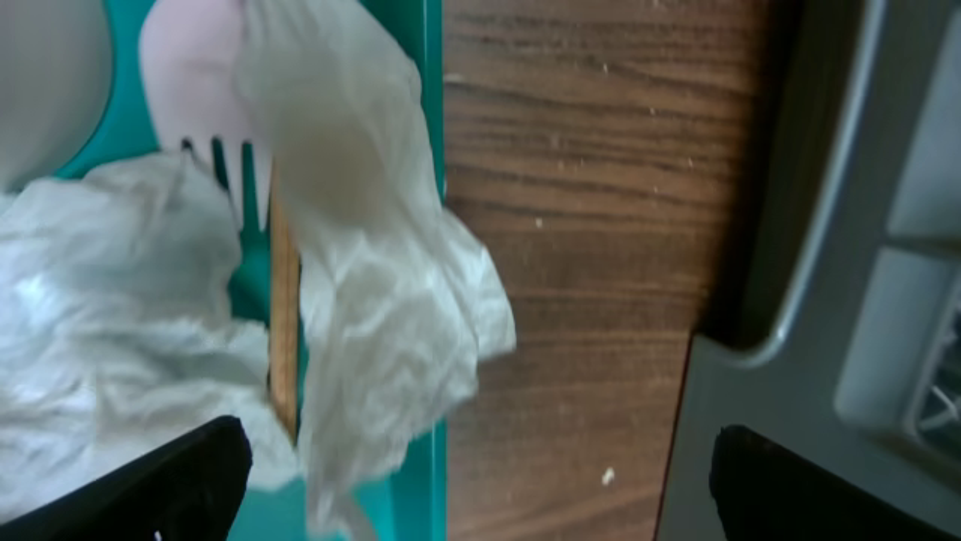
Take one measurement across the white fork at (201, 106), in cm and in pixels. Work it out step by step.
True size: about 1.9 cm
Opposite edges: (148, 111), (239, 103)
Size in the image = sqrt((239 - 148)^2 + (111 - 103)^2) = 91 px
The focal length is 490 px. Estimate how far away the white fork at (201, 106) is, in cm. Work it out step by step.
Depth = focal length * true size / size in the image = 490 * 1.9 / 91 = 10.2 cm
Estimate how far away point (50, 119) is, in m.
0.095
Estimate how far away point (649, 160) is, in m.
0.154
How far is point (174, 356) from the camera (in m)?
0.122
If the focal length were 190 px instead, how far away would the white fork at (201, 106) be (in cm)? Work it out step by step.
Depth = focal length * true size / size in the image = 190 * 1.9 / 91 = 4.0 cm
